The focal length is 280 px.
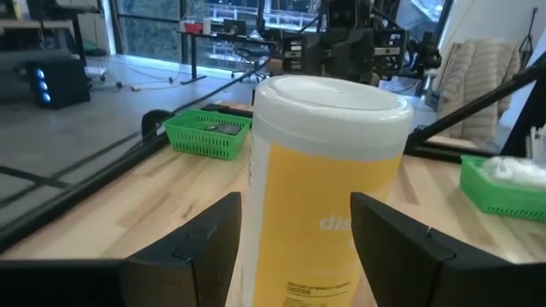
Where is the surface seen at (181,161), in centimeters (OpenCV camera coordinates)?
(-17.5, 1.0, 51.7)

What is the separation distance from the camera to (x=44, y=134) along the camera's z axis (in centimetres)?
248.5

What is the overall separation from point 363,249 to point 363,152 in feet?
0.239

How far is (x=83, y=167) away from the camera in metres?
2.053

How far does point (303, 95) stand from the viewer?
16.5 centimetres

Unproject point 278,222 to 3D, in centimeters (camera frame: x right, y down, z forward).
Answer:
(0.2, 4.3, 17.9)

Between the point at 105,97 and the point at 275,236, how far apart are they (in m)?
4.097

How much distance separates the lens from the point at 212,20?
411.8 cm

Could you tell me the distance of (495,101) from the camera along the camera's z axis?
1.817 ft

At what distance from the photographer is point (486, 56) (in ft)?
7.765

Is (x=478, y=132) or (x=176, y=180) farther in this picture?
(x=478, y=132)

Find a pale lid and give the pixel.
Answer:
(334, 95)

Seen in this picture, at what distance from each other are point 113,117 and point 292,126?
3.377 m

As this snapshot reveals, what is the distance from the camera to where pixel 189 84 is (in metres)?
4.480

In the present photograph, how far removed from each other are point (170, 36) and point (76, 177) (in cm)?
353.6

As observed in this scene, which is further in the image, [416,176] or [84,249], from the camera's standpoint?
[416,176]

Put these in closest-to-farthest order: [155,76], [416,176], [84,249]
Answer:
1. [84,249]
2. [416,176]
3. [155,76]

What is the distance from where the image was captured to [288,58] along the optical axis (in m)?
0.441
